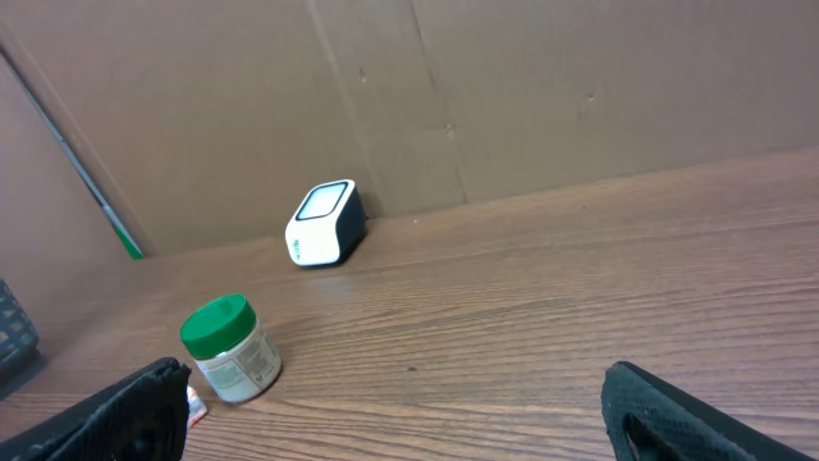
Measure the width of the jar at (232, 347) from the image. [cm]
Around 6 centimetres

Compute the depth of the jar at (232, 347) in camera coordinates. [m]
Around 0.37 metres

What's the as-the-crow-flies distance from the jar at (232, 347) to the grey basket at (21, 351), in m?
Around 0.44 metres

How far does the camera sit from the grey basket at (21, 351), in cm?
Around 58 centimetres

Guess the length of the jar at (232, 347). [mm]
Around 101 millimetres

